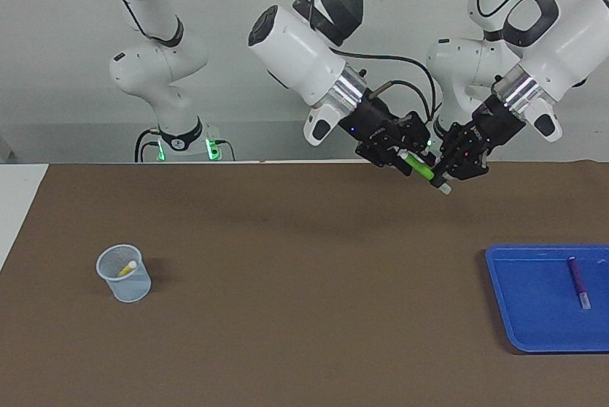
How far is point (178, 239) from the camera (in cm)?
108.2
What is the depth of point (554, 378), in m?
0.898
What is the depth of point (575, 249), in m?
1.063
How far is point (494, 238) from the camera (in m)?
1.100
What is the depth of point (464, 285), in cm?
102.2
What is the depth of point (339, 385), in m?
0.885
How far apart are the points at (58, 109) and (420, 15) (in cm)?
145.0
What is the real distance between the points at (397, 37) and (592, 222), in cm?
94.6
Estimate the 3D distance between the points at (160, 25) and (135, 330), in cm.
68.2
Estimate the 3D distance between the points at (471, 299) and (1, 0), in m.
1.718
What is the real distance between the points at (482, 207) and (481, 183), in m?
0.088
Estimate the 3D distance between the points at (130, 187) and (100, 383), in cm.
52.2
